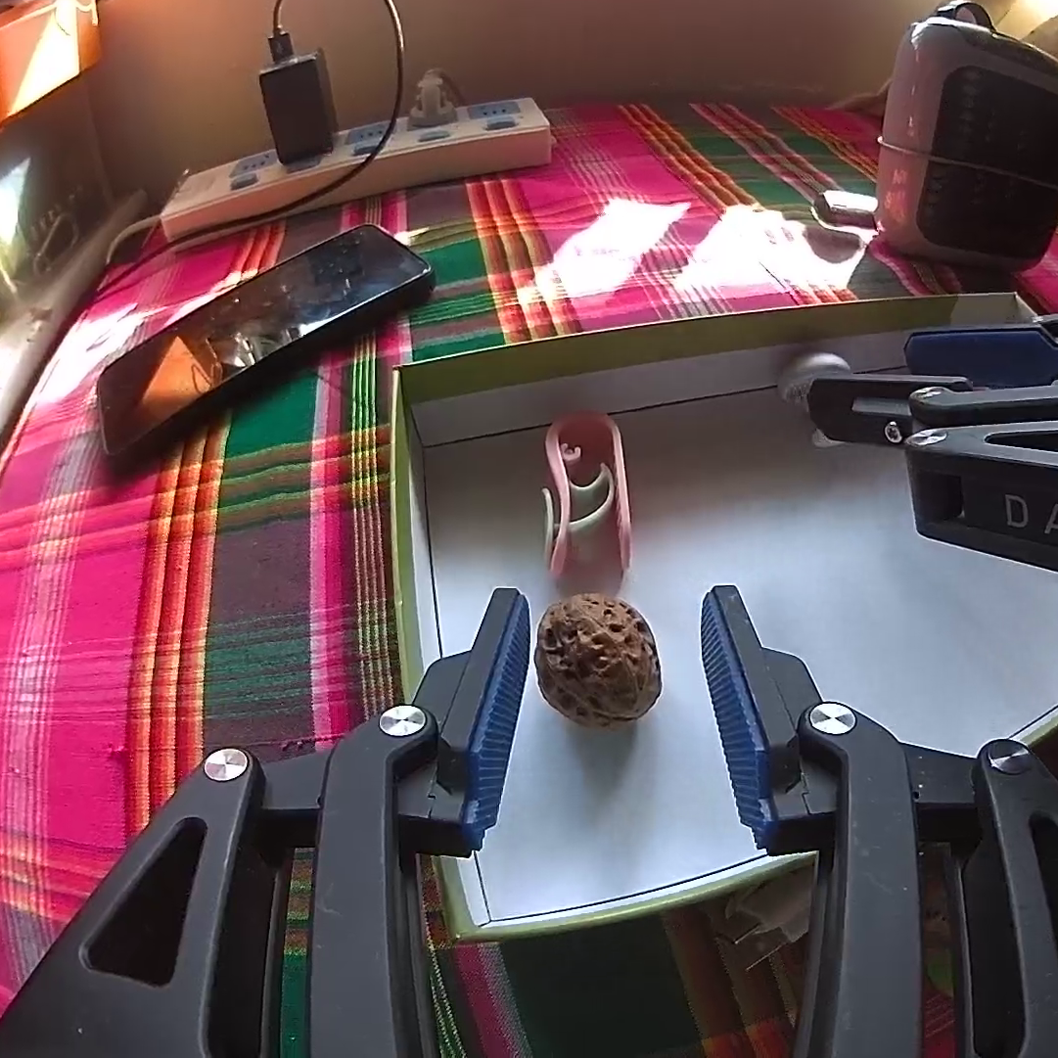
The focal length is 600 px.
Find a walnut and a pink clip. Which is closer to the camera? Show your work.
Walnut: at (599, 671), depth ≈ 11.8 cm
Pink clip: at (588, 494), depth ≈ 16.0 cm
Compare the depths: 11.8 < 16.0
Answer: walnut
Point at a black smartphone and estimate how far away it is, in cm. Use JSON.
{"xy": [332, 291], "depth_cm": 23.0}
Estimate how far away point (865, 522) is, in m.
0.172
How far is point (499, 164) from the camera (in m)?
0.327
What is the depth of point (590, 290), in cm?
24.5
